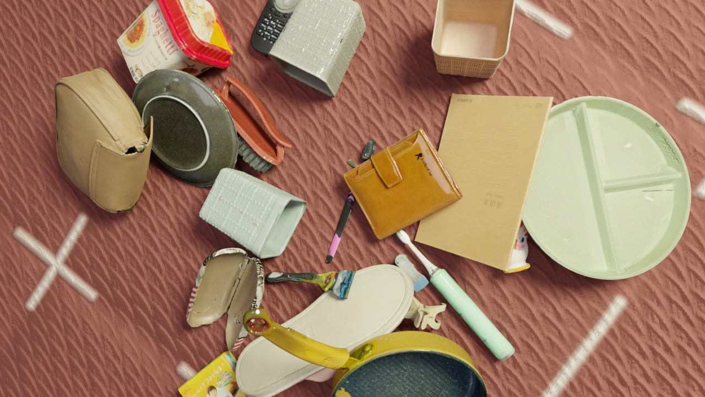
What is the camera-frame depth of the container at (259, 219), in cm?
70.9
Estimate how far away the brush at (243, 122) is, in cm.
72.5
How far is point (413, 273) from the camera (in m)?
0.69
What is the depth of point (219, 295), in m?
0.65
